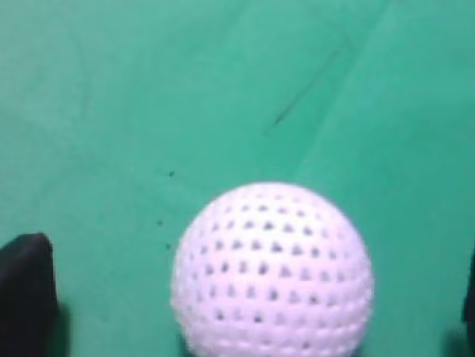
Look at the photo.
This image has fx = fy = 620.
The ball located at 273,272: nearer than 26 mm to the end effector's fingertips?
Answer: Yes.
